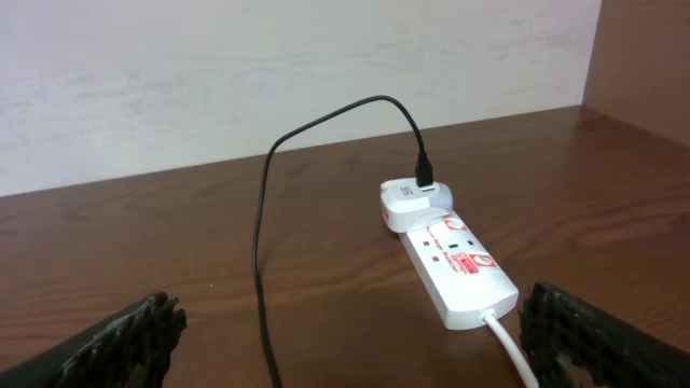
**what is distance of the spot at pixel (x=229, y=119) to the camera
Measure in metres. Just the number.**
0.578

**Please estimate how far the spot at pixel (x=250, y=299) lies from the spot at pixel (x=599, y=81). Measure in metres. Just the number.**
0.673

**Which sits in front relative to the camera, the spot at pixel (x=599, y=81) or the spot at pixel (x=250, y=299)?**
spot at pixel (x=250, y=299)

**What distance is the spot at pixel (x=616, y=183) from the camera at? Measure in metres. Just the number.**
0.425

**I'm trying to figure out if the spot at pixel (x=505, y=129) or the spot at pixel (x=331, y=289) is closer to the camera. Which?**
spot at pixel (x=331, y=289)

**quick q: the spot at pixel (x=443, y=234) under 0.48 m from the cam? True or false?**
true

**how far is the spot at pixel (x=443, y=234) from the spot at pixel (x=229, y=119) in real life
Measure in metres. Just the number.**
0.405

